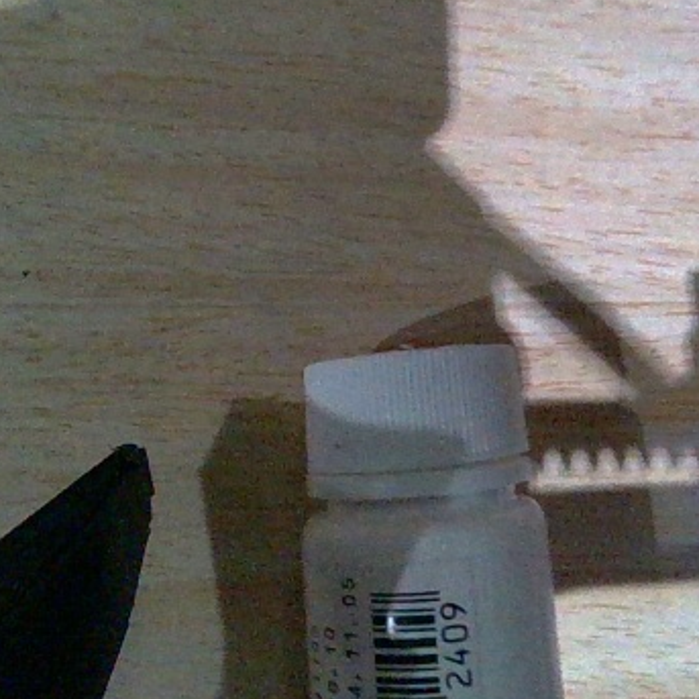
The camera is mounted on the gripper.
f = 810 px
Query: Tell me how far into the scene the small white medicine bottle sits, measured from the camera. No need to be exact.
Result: Around 3 in.
